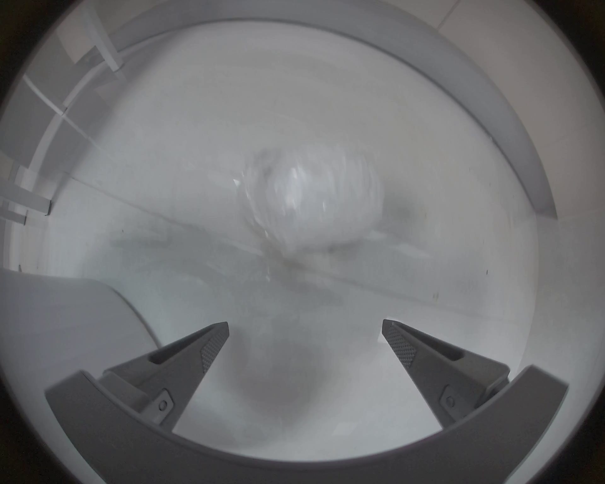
How much is the distance from pixel (x=179, y=155) to pixel (x=350, y=127) in inches? Format: JSON
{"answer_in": 6.8}
What's the depth to pixel (x=195, y=233) in inches? Format: JSON
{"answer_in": 4.5}
Camera distance of pixel (x=350, y=127) in inches? Format: JSON
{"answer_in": 5.8}
Estimate how far from the lens pixel (x=404, y=309) is. Give it in inches. Format: JSON
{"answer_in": 5.1}
Distance, pixel (x=223, y=163) to pixel (x=404, y=309) in inches? Format: JSON
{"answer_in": 8.2}
